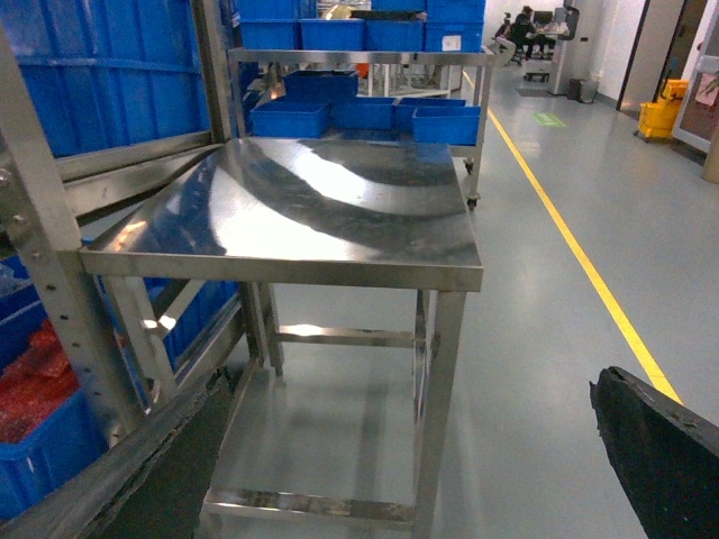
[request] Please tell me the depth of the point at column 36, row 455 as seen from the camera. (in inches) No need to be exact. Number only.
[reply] 27
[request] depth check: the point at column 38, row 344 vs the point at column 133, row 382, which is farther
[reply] point at column 38, row 344
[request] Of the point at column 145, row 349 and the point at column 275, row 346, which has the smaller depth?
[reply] point at column 145, row 349
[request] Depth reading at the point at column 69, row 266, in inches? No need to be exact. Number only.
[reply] 23
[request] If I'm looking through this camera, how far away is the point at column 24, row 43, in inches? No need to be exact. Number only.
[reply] 31
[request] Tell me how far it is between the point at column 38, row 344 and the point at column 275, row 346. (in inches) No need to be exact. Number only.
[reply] 25
